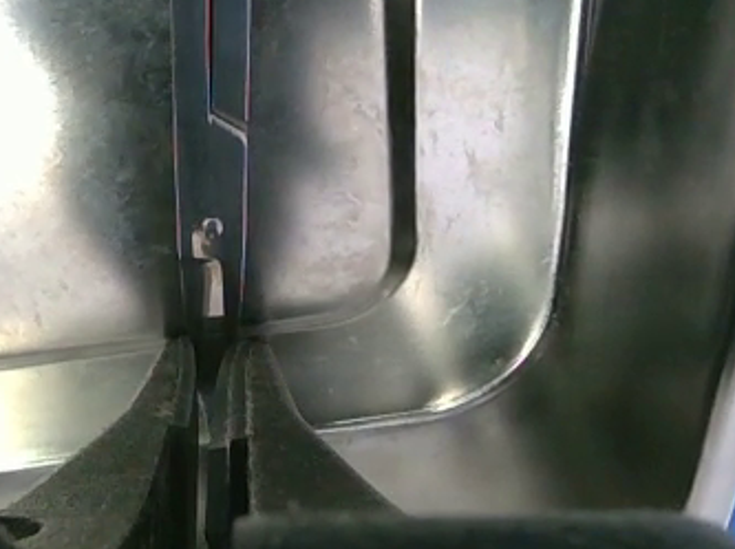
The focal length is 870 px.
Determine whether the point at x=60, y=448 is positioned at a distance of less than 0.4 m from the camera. yes
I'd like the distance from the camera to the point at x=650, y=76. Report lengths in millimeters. 126 mm
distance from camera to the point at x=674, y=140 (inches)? 4.9 in
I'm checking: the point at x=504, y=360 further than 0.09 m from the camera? yes
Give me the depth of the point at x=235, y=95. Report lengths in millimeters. 127 mm
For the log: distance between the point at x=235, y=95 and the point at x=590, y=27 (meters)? 0.053 m
